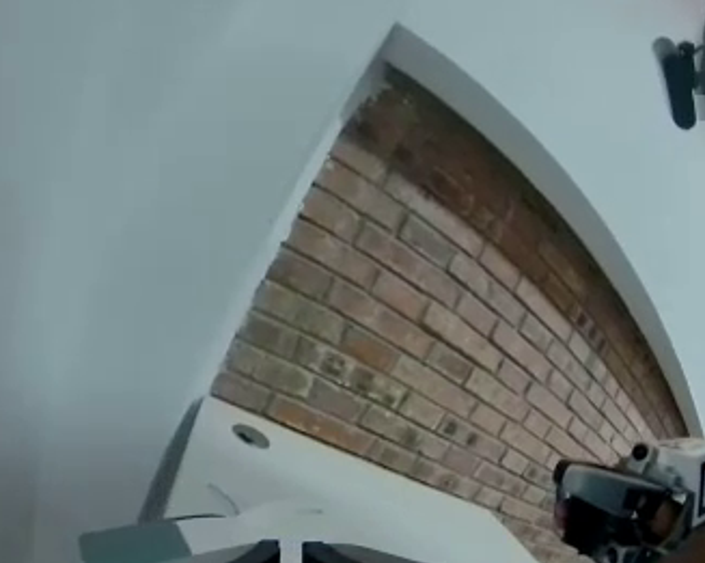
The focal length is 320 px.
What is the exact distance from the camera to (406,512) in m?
0.467

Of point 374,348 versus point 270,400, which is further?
point 374,348

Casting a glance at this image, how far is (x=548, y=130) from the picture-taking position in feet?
1.799

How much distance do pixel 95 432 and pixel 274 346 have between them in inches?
12.68

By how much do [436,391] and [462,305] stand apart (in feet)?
0.609

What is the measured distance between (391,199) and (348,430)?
44.6 centimetres

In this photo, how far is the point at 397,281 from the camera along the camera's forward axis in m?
0.624

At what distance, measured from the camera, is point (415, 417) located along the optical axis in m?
0.641

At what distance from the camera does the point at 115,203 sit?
0.273m

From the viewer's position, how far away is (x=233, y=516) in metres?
0.241

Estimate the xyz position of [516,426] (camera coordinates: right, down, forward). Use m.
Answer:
(0.428, 0.337, 0.739)

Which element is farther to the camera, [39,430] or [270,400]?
[270,400]

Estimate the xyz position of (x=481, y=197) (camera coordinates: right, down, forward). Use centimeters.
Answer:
(26.2, -17.8, 68.5)

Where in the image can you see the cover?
[136,546]

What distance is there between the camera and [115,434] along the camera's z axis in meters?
0.286

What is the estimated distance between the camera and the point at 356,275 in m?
0.598

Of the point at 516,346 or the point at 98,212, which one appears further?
the point at 516,346

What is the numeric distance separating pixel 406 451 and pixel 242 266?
53.6 cm
